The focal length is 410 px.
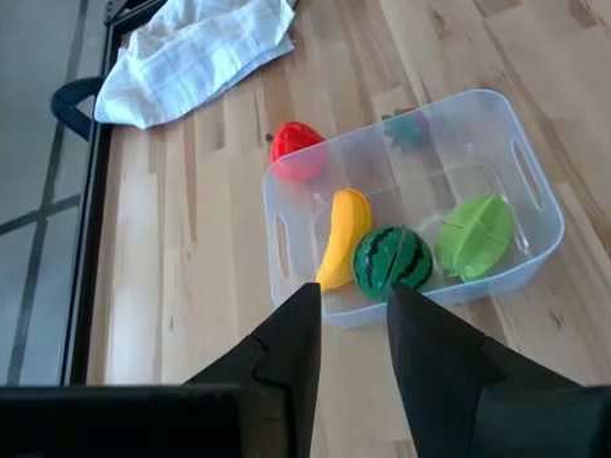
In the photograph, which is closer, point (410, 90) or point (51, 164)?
point (410, 90)

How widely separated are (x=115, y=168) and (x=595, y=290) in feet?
1.830

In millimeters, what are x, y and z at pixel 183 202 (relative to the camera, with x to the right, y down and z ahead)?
(-141, -30, 487)

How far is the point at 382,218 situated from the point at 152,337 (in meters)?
0.263

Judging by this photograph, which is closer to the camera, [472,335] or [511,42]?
[472,335]

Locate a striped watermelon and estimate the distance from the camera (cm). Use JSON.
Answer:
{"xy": [393, 258], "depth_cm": 31.0}

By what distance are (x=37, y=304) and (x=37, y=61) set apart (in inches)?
72.37

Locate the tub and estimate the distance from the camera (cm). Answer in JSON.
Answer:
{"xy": [512, 121], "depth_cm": 33.4}

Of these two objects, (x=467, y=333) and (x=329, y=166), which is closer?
(x=467, y=333)

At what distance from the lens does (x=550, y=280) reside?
304 mm

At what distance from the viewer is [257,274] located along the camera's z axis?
1.337ft

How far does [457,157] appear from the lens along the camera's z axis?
1.227 feet

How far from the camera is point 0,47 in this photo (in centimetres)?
313.3

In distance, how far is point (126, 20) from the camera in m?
0.695

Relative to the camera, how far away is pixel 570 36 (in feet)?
1.233

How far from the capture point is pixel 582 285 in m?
0.294

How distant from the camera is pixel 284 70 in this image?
0.514 m

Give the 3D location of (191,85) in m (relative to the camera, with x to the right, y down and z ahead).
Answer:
(-0.150, -0.189, 0.551)

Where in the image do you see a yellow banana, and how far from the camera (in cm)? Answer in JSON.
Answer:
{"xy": [344, 234], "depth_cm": 35.0}

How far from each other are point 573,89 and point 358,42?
0.782 ft
